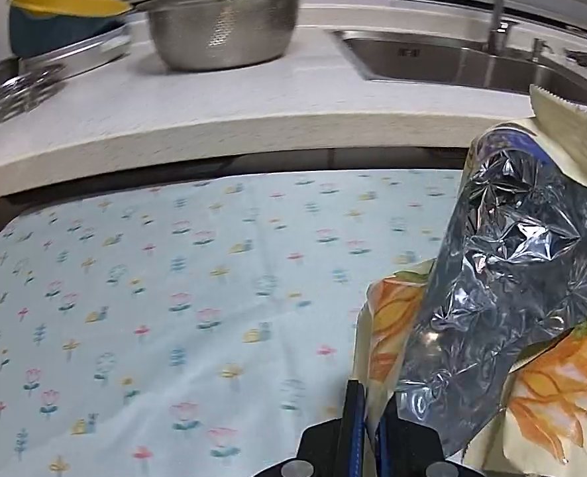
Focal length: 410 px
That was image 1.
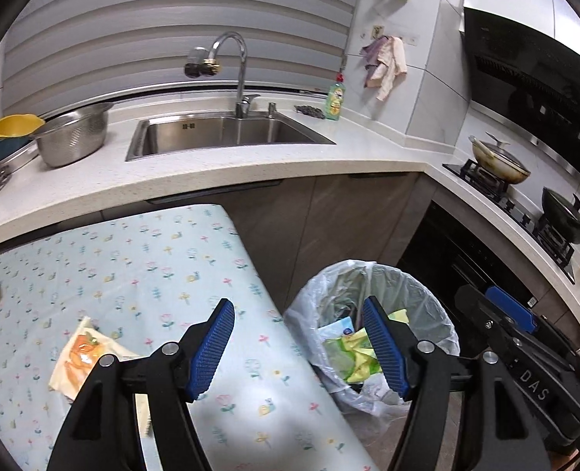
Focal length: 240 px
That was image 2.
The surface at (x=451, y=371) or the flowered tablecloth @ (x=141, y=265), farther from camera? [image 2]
the flowered tablecloth @ (x=141, y=265)
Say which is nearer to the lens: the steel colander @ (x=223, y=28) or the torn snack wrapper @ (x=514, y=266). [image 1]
the torn snack wrapper
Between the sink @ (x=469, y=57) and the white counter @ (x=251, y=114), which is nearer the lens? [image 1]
the white counter
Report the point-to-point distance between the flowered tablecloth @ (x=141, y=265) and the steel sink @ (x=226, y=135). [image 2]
roughly 27.2 inches
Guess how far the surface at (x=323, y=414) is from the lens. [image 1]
roughly 8.6 inches
